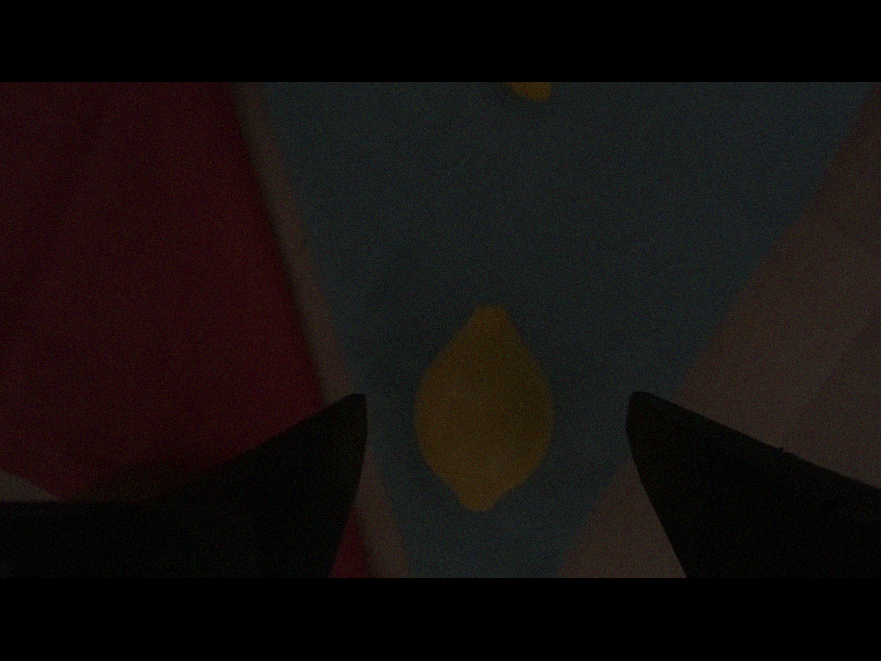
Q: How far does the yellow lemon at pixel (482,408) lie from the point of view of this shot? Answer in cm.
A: 12.9 cm.
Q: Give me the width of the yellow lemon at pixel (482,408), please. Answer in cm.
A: 4.5 cm.
